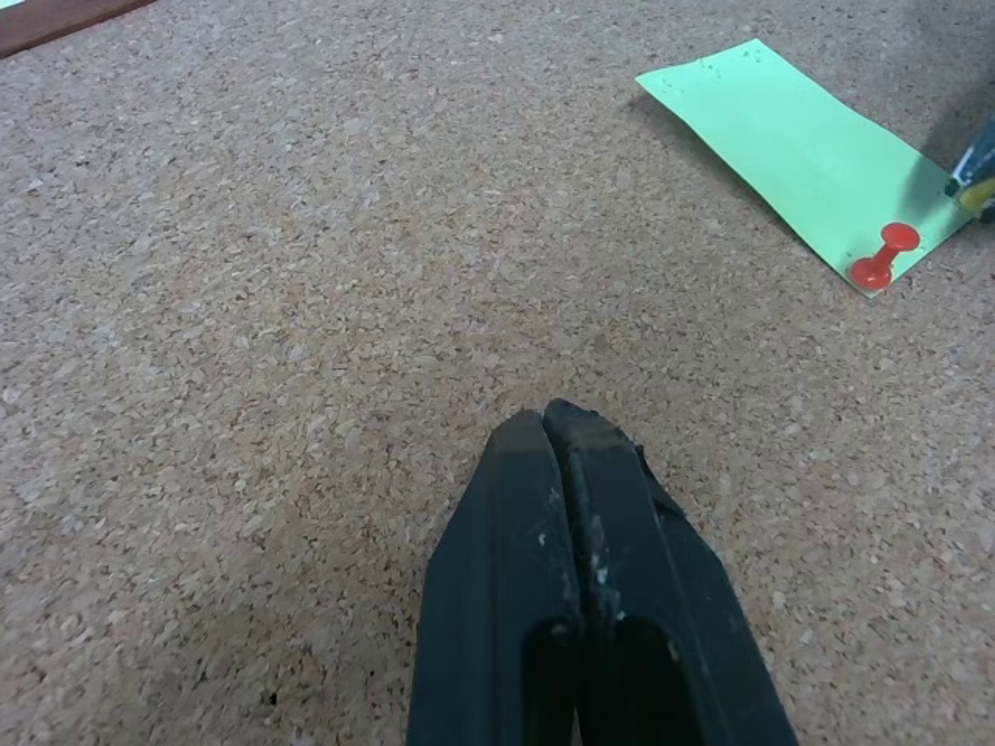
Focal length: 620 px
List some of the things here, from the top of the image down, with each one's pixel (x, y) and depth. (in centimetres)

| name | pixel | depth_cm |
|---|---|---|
| green paper note | [838, 177] | 14.7 |
| red push pin | [871, 272] | 12.6 |

